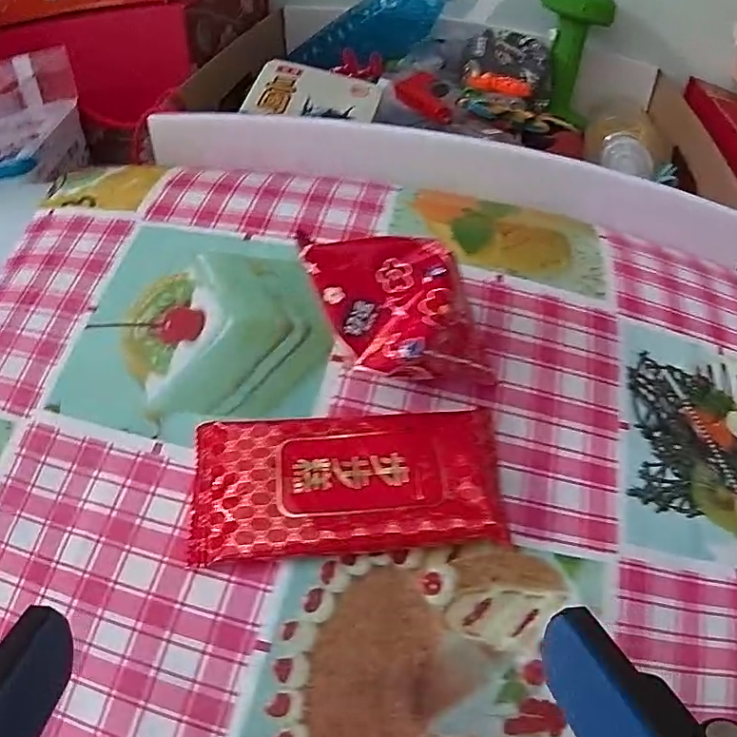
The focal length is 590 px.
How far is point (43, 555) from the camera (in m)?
0.209
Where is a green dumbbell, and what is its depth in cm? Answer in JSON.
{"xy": [572, 41], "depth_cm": 41.2}
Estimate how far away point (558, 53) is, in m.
0.429
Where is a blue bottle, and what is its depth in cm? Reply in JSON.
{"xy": [381, 18], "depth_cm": 42.9}
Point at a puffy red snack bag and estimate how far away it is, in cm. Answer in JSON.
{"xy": [392, 305], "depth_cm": 21.0}
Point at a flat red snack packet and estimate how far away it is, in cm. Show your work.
Pixel: (343, 484)
Opposite edges: (190, 496), (495, 468)
Apparent size = √((495 − 190)² + (496 − 468)²) = 306 px
Physical size ≈ 11.5 cm
Distance from the camera = focal length × physical size / apparent size = 590 × 11.5 / 306 = 22.2 cm
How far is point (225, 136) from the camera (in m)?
0.336
